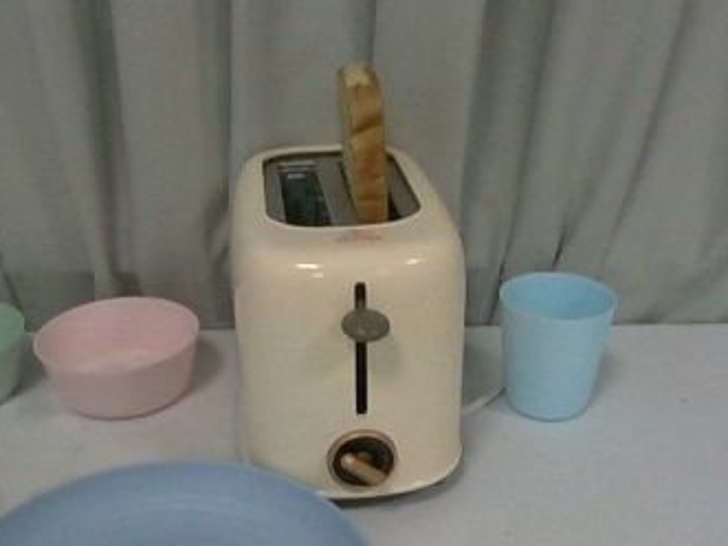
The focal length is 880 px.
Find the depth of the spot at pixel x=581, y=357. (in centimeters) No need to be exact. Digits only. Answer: 58
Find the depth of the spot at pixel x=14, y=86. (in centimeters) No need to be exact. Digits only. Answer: 61
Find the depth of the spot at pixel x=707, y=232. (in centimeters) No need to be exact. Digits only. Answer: 69
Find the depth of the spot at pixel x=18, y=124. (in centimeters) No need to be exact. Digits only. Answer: 63
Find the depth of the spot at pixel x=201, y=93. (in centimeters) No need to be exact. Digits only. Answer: 61
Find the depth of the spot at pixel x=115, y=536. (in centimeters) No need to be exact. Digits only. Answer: 47
